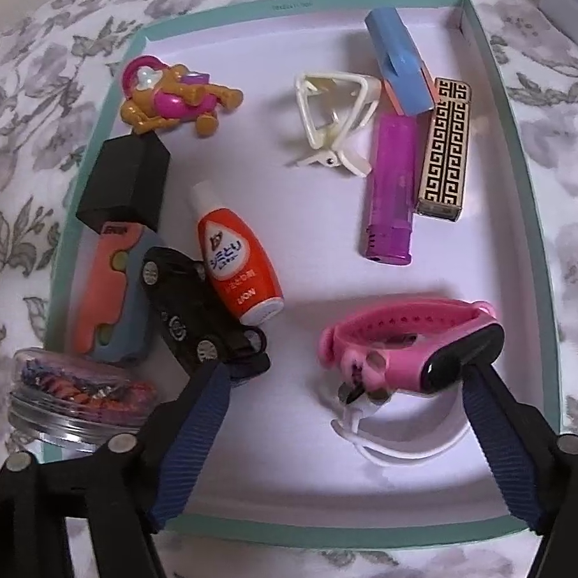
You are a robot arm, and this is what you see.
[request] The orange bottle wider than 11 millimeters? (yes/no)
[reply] yes
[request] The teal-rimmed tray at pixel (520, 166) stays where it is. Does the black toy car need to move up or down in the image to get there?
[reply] up
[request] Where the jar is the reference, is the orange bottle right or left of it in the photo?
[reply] right
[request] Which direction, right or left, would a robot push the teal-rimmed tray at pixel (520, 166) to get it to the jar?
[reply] left
